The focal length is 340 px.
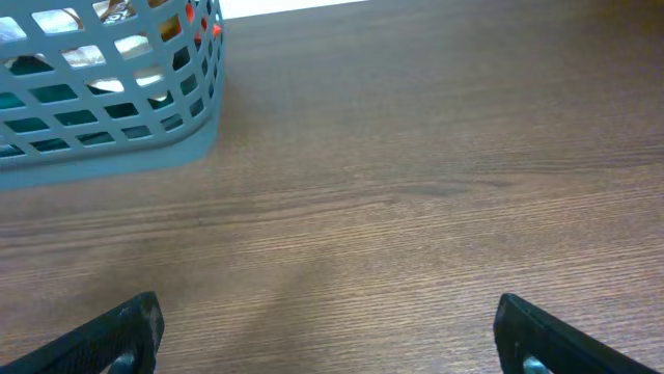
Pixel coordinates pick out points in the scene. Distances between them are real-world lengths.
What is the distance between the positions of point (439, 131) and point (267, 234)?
19.0 cm

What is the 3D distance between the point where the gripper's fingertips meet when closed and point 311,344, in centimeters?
12.8

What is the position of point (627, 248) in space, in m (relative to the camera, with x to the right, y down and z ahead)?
(0.206, 0.043, 0.230)

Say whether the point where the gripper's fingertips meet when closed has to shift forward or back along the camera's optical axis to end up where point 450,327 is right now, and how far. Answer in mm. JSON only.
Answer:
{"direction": "forward", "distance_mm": 112}

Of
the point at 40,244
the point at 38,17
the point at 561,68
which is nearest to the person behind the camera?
the point at 38,17

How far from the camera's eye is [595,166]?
0.922 feet

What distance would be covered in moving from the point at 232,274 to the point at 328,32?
38.0 centimetres

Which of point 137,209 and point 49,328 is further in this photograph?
point 137,209

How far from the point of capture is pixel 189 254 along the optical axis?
256 mm

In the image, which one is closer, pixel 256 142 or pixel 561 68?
pixel 256 142

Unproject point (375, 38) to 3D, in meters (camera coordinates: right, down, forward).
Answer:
(0.063, -0.202, 0.461)

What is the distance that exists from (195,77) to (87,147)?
0.106 meters

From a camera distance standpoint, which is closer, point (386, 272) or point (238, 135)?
point (386, 272)

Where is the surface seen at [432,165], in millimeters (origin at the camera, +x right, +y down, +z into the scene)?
(91, -18, 297)

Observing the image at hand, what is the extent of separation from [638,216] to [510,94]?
167 millimetres

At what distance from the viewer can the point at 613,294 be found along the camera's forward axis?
0.211 m

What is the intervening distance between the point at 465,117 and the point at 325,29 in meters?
0.265

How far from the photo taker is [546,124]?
32.1 centimetres

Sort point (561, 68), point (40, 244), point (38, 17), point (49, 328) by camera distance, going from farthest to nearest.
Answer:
point (561, 68), point (40, 244), point (49, 328), point (38, 17)

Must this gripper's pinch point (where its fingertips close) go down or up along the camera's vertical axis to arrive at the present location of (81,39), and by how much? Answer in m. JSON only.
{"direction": "up", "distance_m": 0.126}

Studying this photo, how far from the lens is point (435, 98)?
36.2cm

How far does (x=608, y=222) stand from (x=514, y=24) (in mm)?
333

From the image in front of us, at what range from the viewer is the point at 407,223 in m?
0.259

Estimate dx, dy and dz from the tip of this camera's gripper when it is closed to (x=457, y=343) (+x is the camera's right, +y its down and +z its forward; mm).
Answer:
(77, 59, 106)

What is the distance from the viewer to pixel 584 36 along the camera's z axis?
0.424 m

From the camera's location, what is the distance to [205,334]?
0.707ft

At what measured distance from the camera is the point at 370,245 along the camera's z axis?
0.249 m
